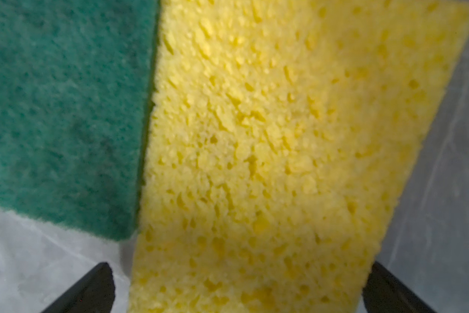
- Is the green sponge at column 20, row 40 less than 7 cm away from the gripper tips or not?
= Nope.
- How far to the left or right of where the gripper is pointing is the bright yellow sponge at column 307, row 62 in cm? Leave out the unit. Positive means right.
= 1.8
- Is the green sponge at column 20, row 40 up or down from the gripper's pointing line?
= up
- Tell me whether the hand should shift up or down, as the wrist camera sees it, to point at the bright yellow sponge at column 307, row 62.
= up
